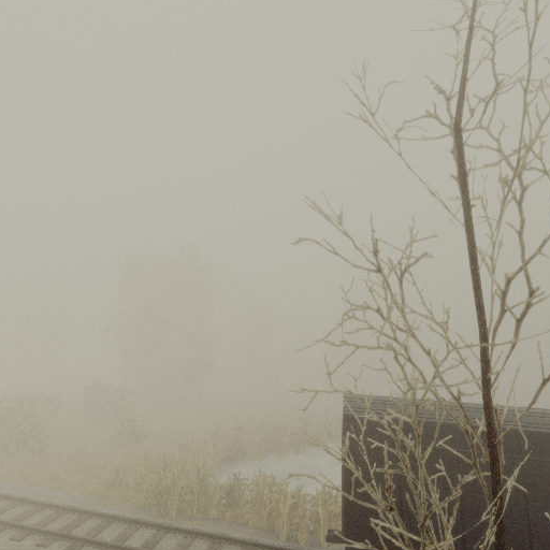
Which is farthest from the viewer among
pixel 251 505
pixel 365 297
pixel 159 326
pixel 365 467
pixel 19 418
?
pixel 365 297

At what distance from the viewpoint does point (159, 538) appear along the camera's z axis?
11.4 metres

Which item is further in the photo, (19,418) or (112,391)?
(112,391)

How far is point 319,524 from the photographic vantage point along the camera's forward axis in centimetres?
1263

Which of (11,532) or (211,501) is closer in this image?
(11,532)

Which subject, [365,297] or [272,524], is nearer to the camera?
[272,524]

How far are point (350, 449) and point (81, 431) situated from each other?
22444 millimetres

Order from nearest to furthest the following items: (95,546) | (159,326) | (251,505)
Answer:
(95,546) < (251,505) < (159,326)

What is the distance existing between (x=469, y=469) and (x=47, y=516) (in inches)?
551

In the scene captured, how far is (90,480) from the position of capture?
1629 centimetres

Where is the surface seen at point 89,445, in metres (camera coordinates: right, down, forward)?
(-11.65, 10.69, 21.16)

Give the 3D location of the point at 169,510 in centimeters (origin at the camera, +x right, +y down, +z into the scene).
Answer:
(-413, 910, 1329)

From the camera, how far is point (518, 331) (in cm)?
380

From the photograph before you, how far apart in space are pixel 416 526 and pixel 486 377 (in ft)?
23.0

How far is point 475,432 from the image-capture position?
3.80m

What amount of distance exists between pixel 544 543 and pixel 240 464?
1653cm

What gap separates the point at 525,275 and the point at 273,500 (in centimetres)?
1376

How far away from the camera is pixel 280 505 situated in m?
12.4

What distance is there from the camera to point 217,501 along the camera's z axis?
44.9 feet

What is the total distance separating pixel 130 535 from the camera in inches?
453
